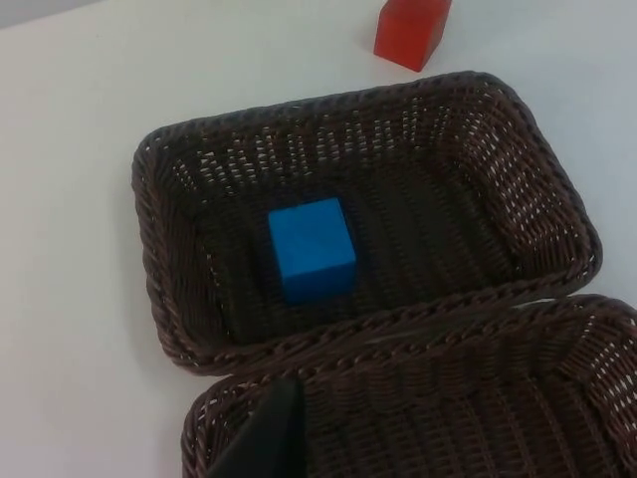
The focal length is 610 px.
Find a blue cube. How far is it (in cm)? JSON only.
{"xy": [311, 250], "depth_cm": 39.5}
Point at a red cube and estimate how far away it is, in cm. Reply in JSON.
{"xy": [410, 30], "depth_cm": 53.6}
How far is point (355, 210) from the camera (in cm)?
47.6
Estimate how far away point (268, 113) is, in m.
0.447
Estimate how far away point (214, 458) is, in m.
0.345
